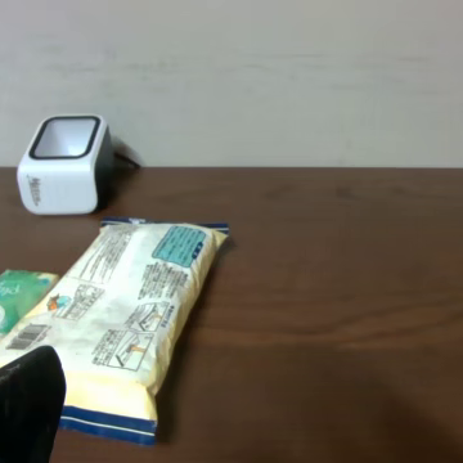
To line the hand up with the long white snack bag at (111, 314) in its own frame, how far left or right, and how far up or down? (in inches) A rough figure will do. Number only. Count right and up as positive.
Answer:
(-4, -4)
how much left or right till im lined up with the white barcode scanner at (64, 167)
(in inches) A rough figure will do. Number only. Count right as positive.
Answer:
-9
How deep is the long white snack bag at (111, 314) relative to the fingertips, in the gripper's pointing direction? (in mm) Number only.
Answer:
170
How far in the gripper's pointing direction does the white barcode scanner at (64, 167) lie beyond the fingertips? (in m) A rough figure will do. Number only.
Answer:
0.38
